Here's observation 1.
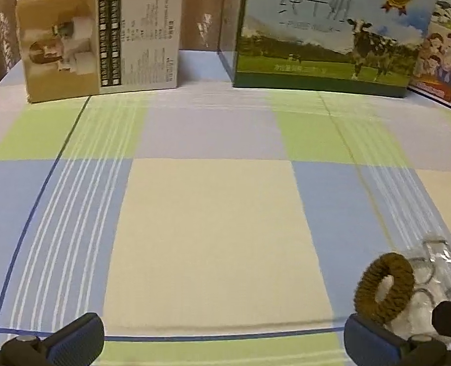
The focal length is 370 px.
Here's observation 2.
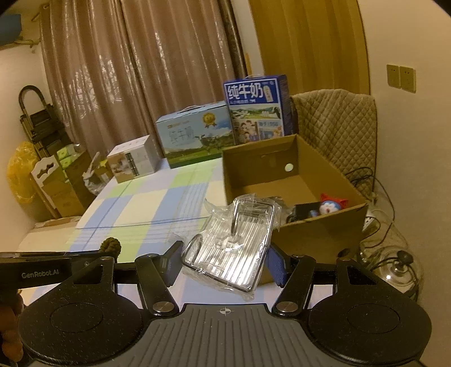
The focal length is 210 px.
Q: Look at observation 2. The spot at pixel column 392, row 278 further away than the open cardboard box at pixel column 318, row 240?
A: yes
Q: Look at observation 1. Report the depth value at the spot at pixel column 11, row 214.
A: 25.5 cm
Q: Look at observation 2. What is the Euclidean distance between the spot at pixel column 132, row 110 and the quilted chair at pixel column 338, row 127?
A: 157.3 cm
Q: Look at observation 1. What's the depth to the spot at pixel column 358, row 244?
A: 27.1 cm
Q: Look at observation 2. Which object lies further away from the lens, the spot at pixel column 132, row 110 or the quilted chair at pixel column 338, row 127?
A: the spot at pixel column 132, row 110
